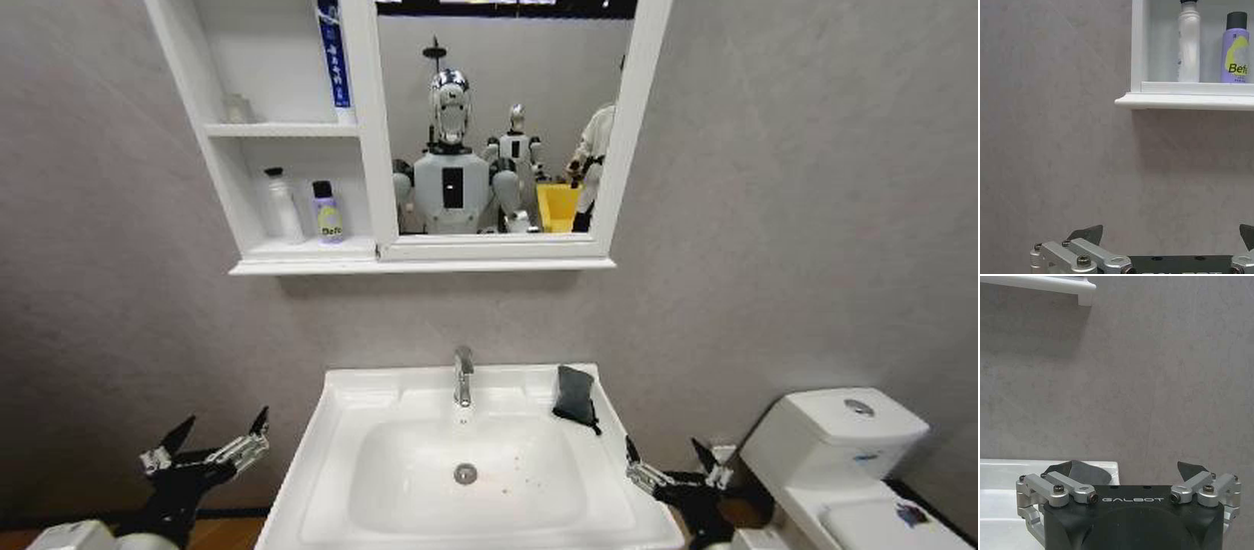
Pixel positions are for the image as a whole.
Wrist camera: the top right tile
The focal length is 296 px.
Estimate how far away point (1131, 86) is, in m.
0.48
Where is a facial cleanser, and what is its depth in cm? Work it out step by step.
Position in the image: (1188, 37)
Endpoints: (1179, 41), (1199, 41)
Size in pixels = 1199 - 1179 = 20 px
Physical size ≈ 3.5 cm
Distance = focal length * physical size / size in pixels = 296 * 3.5 / 20 = 51.8 cm
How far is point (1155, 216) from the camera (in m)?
0.61
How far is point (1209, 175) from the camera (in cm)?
57.9
